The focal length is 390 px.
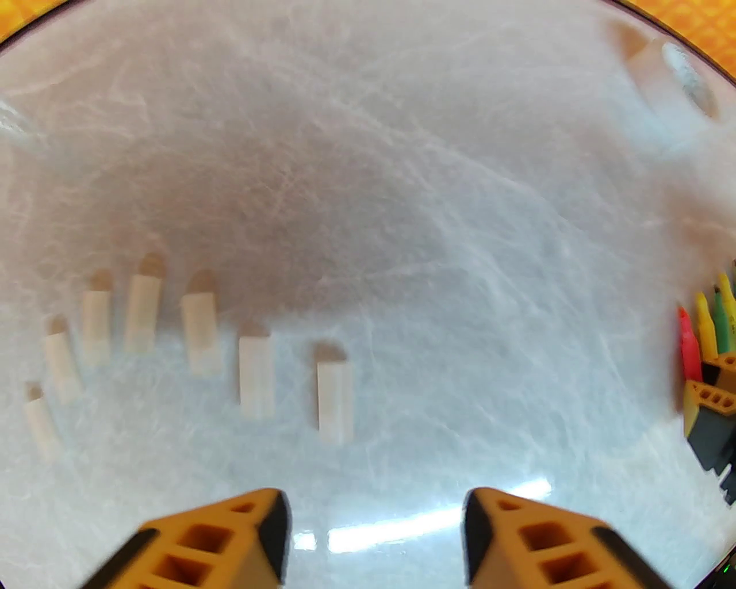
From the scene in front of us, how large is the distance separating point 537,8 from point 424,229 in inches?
8.64

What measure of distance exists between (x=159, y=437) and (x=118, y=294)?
2.91 inches

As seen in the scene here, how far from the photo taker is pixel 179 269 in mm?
167

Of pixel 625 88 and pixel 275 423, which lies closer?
pixel 275 423

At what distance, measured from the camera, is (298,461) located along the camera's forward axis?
173 mm

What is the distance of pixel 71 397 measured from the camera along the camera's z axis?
0.511 ft

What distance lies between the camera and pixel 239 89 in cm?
17.1

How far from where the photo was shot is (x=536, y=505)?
0.244ft

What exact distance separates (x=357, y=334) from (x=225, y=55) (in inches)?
6.80

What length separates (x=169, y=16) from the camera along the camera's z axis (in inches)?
6.44

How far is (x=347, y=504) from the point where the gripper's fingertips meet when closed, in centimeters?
9.9

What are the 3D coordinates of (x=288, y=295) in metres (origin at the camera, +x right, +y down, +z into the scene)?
(-0.035, -0.006, 0.174)

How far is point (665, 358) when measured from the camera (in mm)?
206

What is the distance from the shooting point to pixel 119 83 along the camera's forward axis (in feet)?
0.525

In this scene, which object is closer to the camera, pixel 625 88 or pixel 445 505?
pixel 445 505

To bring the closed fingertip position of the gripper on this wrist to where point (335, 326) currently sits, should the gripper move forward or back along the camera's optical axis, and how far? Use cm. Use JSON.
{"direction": "forward", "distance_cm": 8.5}

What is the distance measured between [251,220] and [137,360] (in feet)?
0.293

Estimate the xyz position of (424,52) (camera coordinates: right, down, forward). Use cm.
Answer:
(3.4, -15.0, 18.5)

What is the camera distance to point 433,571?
0.182 metres

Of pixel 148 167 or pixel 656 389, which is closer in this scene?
pixel 148 167

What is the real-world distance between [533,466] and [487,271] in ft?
0.371

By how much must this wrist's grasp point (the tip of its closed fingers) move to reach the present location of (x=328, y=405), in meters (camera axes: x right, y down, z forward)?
(-0.012, -0.001, 0.084)

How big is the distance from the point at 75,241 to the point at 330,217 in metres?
0.141

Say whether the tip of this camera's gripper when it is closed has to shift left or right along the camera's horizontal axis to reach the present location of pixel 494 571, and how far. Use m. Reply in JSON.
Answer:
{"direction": "right", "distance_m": 0.032}

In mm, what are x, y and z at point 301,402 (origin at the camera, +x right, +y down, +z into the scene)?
(-30, 43, 174)
